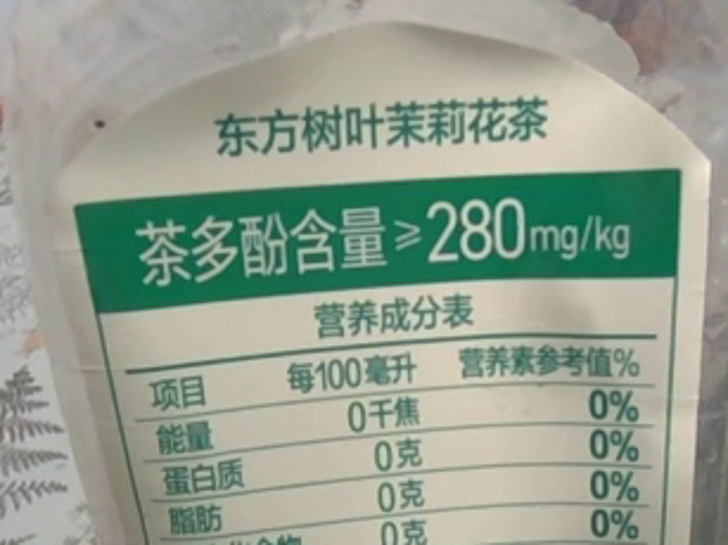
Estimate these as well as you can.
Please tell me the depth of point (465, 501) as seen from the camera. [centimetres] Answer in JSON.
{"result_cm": 6.7}
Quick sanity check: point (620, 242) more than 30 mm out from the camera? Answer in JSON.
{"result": true}
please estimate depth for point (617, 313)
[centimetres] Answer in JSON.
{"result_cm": 6.4}
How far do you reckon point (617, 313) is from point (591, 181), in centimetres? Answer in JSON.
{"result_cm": 0.9}
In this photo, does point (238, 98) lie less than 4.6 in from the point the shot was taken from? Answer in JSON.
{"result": true}
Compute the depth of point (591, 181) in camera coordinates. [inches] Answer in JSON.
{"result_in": 2.5}
